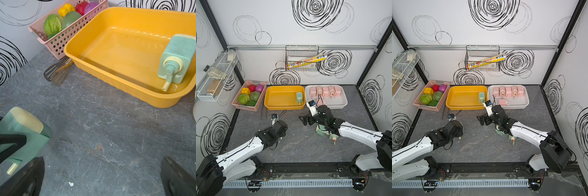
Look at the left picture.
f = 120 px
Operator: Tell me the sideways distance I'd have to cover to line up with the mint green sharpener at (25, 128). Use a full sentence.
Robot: Compared with the fingertips, the mint green sharpener at (25, 128) sits off to the side by 127 millimetres to the left.
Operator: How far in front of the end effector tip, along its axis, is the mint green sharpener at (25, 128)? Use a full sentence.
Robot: In the gripper's forward direction, the gap from the tips to the mint green sharpener at (25, 128) measures 92 millimetres.
